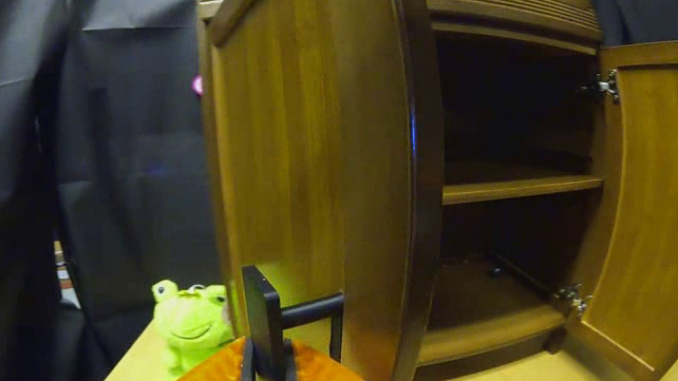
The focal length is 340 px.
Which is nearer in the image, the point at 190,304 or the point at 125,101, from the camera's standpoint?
the point at 190,304

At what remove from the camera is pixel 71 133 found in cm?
50.5

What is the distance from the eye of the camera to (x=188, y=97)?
2.161 ft

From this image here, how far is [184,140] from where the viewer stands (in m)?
0.672

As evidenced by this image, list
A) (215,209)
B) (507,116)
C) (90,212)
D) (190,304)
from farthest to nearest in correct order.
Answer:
1. (507,116)
2. (90,212)
3. (190,304)
4. (215,209)

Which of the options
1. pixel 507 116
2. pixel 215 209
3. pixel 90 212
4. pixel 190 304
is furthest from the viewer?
pixel 507 116

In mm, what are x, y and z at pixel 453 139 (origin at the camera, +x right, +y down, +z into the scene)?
(244, -118, 678)

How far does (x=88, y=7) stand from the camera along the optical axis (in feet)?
1.622

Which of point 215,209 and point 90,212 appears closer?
point 215,209

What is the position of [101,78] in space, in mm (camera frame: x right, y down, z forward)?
(-490, -276, 550)

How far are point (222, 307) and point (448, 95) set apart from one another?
61.5 centimetres

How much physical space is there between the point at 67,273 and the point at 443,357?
2.443 ft

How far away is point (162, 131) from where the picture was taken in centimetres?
65.1

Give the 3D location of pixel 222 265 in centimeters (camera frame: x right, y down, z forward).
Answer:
(-13.1, 9.9, 36.1)

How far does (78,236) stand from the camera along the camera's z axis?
0.534 m

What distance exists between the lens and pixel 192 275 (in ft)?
2.427

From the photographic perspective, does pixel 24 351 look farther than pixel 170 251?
No

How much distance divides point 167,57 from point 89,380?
2.987 feet

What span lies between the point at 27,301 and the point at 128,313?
282 mm

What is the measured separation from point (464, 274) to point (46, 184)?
34.88 inches

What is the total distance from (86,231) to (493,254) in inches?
36.15

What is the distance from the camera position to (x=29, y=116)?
15.21 inches

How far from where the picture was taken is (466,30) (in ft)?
1.056
